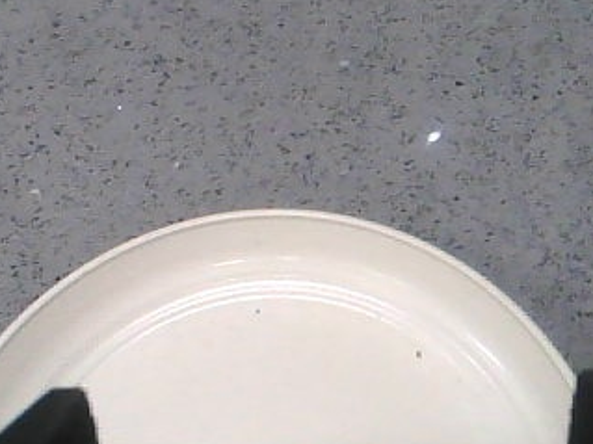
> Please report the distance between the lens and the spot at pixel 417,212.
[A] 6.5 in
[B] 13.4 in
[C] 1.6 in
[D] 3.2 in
[B]
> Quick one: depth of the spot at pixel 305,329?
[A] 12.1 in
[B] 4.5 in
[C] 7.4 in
[A]
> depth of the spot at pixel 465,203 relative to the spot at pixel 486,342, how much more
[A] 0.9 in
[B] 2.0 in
[B]
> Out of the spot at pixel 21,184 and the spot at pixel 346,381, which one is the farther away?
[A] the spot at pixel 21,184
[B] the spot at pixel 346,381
[A]
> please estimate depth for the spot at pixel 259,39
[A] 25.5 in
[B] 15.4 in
[B]
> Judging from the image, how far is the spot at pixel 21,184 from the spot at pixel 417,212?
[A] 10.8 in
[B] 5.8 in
[B]
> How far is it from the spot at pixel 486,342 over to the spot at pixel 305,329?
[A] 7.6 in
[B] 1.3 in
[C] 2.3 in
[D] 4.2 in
[C]
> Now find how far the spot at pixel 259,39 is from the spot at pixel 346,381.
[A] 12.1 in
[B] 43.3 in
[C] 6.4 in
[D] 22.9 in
[C]
